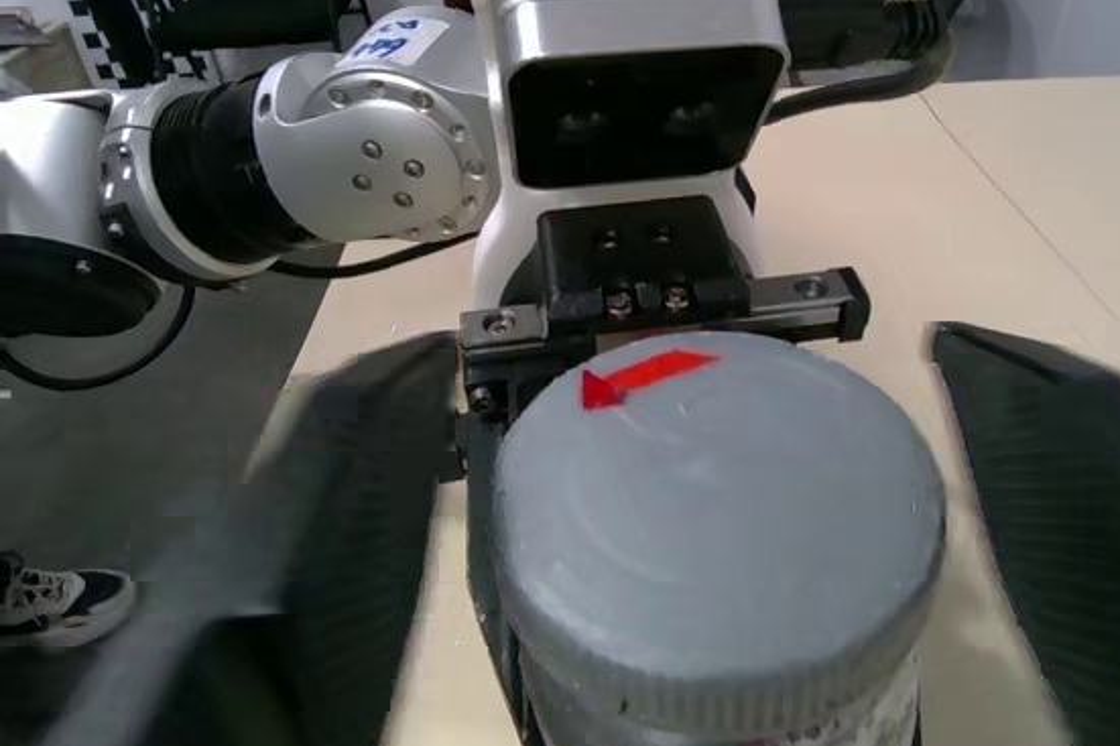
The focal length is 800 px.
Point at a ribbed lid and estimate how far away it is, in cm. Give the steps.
Position in the image: (720, 541)
Endpoints: (496, 534), (942, 534)
Size in pixels = 942 - 496 = 446 px
Physical size ~ 4.0 cm
Distance = focal length * physical size / size in pixels = 800 * 4.0 / 446 = 7.2 cm
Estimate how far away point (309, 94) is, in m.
0.21
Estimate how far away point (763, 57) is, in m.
0.11
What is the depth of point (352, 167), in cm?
21.2
